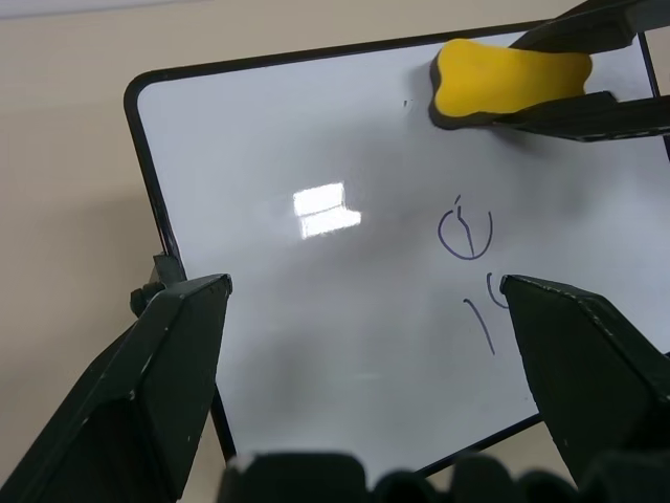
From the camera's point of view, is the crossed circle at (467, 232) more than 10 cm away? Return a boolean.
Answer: true
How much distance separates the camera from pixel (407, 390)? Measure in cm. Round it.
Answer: 19 cm
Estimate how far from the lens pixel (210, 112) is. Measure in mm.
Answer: 165 mm
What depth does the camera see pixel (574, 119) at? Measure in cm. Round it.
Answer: 17 cm
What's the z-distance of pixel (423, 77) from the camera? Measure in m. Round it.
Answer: 0.20 m
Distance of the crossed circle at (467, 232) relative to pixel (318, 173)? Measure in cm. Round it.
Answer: 8 cm
